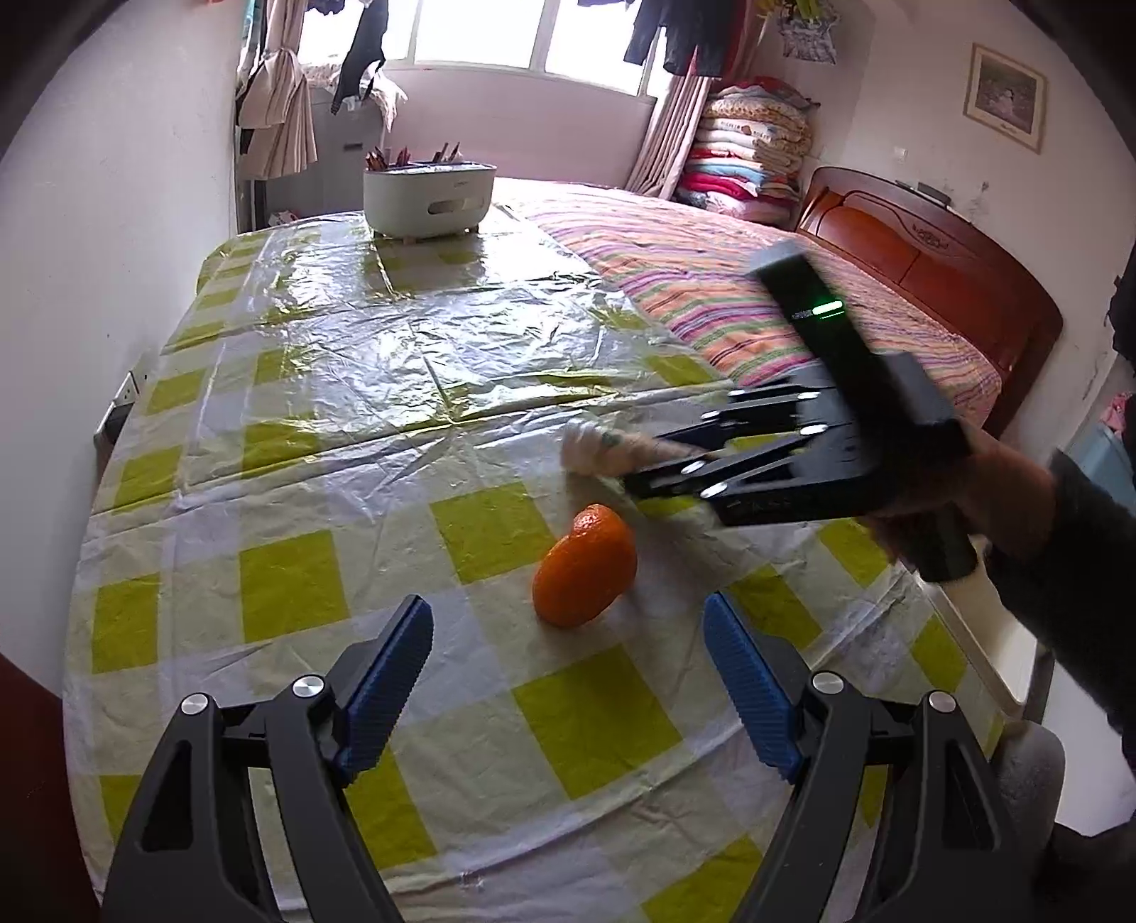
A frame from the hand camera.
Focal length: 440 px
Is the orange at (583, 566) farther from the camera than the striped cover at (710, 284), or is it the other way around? The more distant is the striped cover.
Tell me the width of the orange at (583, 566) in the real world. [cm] 3.7 cm
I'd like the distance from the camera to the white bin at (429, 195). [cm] Roughly 50.3 cm from the viewpoint.
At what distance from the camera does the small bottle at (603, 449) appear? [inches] About 9.5 in from the camera.
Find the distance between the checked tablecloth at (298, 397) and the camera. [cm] It's 27.2 cm away.
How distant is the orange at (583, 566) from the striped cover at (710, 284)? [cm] It's about 58.5 cm.
